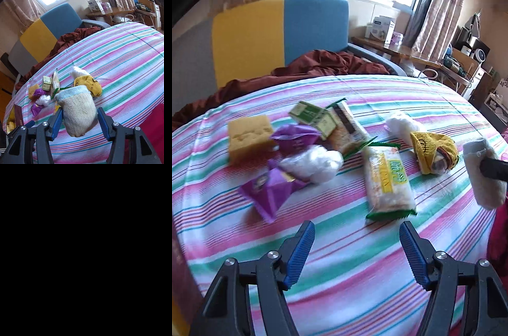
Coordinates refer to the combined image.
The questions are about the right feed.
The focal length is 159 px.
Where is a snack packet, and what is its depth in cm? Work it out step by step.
Location: (387, 183)
Edge pixels: (365, 185), (408, 181)
Size in pixels = sqrt((408 - 365)^2 + (185 - 181)^2) = 43 px
Actual size: about 5.0 cm
Distance = focal length * actual size / size in pixels = 159 * 5.0 / 43 = 18.5 cm
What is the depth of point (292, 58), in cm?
58.5
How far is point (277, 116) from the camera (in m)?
0.23
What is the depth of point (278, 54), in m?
0.53
